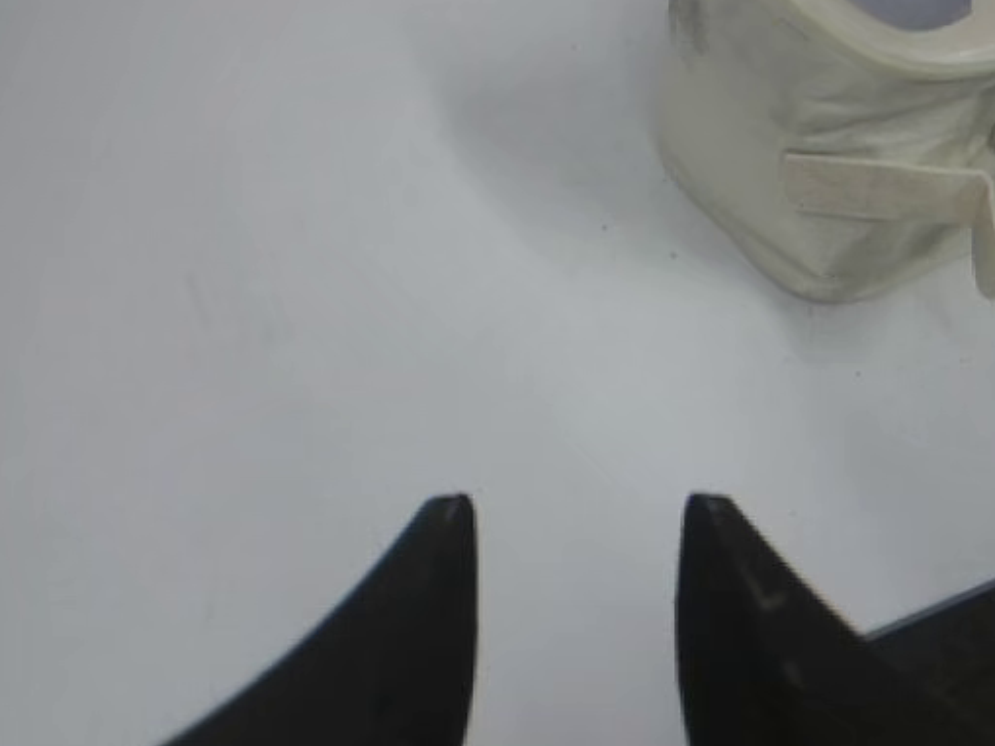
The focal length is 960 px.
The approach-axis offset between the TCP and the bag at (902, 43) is 22.8 cm.
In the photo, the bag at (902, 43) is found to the right of the gripper.
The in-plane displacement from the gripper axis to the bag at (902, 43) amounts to 11.0 cm right and 4.2 cm up.
